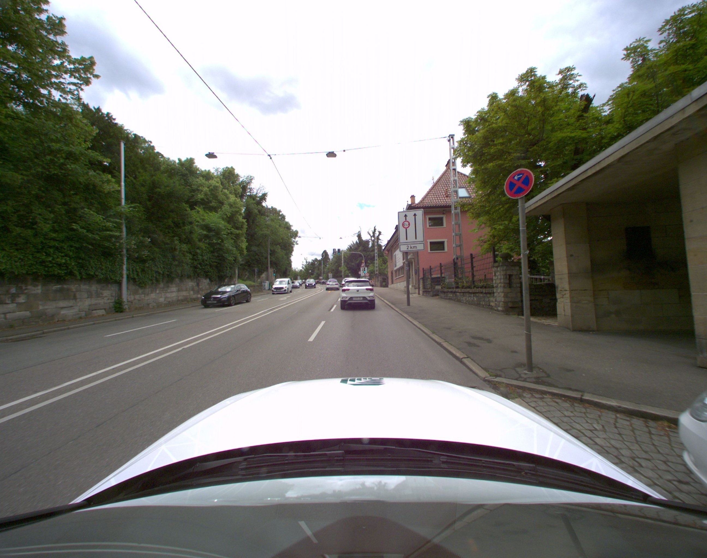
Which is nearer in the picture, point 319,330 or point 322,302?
point 319,330

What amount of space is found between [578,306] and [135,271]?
19.1 meters

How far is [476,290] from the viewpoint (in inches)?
431

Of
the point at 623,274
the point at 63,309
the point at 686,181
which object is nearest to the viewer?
the point at 686,181

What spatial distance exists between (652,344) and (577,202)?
336 cm

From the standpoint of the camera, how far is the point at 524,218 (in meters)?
9.03

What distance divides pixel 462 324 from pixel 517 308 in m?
2.88

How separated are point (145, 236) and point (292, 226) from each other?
162 feet

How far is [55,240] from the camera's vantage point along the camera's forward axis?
10.5 m

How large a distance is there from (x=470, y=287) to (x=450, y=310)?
2045mm

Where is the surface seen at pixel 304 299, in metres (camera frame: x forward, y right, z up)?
(20.11, -4.13, -1.66)

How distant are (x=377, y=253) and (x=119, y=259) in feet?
147

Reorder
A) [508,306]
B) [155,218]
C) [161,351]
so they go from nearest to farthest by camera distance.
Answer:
[161,351], [508,306], [155,218]

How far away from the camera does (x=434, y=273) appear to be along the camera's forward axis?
2017 cm

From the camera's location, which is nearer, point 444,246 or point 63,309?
point 63,309

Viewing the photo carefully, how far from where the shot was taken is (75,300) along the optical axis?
37.4 feet

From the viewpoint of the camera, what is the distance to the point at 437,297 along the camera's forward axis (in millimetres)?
15917

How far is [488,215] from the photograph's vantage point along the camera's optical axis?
9.69 m

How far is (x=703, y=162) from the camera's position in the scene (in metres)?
3.44

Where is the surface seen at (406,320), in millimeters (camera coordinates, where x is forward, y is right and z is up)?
(9152, 1650, -1484)

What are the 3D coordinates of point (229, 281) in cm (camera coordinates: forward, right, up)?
(2556, -1242, -36)

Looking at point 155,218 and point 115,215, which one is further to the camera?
point 155,218

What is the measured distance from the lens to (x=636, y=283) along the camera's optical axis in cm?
624
